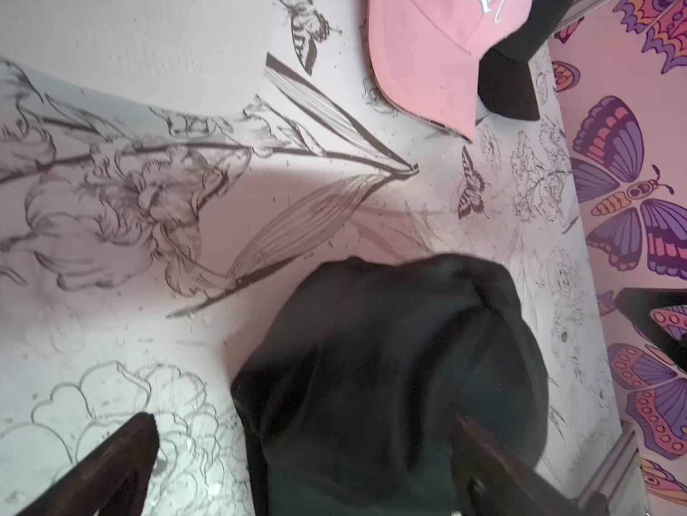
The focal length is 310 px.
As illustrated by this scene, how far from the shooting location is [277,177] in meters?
0.224

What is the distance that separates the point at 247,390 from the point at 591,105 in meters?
0.763

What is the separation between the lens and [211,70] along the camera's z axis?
180 millimetres

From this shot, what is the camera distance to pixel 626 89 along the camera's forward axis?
1.958 feet

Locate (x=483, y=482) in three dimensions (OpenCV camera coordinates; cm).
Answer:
(3.6, 5.5, 8.5)

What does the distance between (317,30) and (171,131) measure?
163 mm

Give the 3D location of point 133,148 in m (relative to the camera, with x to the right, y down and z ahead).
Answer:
(-0.123, -0.060, 0.165)

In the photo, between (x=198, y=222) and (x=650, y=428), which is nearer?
(x=198, y=222)

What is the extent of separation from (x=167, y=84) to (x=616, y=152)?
740 millimetres

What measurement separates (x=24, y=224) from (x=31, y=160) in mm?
31

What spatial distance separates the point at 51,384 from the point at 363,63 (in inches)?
12.81

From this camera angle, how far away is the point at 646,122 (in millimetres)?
584

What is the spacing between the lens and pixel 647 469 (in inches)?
24.30

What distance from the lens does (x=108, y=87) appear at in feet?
0.464

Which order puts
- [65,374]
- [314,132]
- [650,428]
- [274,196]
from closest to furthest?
[65,374] → [274,196] → [314,132] → [650,428]

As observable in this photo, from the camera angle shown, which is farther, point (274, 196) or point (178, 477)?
point (274, 196)

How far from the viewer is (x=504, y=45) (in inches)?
17.18

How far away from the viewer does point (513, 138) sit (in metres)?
0.478

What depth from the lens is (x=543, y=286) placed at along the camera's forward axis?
48.0 centimetres

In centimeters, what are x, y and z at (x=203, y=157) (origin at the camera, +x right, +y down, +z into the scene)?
(-9.2, -6.1, 19.1)

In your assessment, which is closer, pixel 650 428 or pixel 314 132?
pixel 314 132

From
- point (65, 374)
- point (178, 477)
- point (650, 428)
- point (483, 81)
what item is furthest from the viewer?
point (650, 428)

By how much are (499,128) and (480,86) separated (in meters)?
0.064
